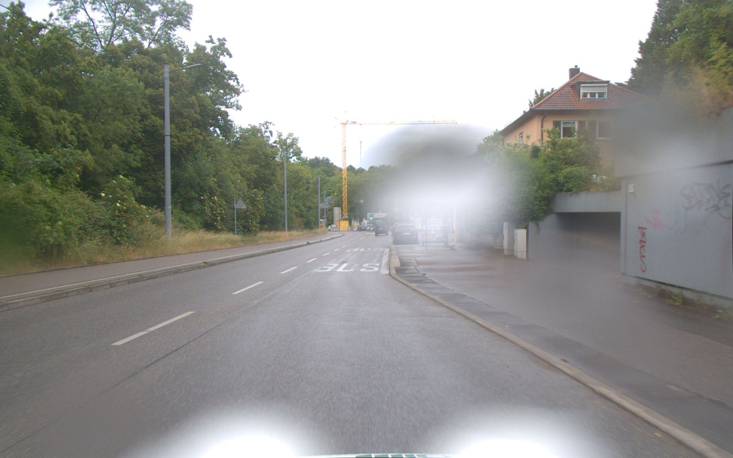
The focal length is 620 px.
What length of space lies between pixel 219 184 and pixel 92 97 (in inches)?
559

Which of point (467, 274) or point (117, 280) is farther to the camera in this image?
point (467, 274)

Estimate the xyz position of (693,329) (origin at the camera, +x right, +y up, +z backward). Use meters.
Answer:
(4.28, -1.33, -8.24)

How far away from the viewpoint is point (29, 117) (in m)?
24.5

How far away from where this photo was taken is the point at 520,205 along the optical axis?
23.2 m

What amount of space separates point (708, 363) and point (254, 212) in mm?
46995

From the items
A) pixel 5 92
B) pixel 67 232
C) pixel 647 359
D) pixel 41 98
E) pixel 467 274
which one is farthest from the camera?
pixel 41 98

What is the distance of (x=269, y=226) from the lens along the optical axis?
64.2 m

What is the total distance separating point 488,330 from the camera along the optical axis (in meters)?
8.72

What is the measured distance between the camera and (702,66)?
10.7 m

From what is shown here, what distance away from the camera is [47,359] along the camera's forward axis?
6.99 meters

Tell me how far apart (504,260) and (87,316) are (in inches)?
550

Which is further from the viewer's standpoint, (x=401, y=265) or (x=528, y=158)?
(x=528, y=158)

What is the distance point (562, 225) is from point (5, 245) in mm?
19089

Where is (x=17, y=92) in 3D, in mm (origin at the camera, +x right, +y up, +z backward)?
(-12981, 4638, -22562)

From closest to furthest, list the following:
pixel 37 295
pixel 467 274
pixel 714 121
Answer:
1. pixel 714 121
2. pixel 37 295
3. pixel 467 274

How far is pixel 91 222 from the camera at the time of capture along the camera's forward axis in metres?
23.4

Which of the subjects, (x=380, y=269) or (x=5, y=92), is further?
(x=5, y=92)

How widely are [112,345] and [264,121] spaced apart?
7303cm

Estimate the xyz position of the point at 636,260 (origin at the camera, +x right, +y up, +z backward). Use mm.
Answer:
(5557, -700, -12981)

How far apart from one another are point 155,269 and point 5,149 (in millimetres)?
5819

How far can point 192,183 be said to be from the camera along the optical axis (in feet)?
130

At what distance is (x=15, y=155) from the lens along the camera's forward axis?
21842 mm
